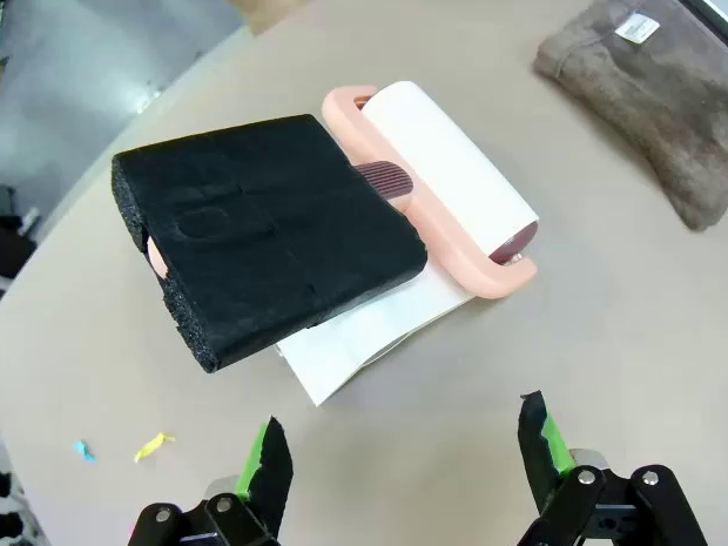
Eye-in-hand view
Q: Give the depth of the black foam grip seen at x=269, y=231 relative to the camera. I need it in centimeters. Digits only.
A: 12.8
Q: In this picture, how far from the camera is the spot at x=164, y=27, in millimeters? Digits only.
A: 1268
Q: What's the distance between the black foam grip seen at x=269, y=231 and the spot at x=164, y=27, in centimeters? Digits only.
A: 160.9
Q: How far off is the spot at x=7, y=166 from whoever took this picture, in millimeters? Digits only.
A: 1248
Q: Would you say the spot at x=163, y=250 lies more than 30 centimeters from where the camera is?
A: no
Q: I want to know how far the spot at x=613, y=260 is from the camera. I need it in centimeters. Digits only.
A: 22.5
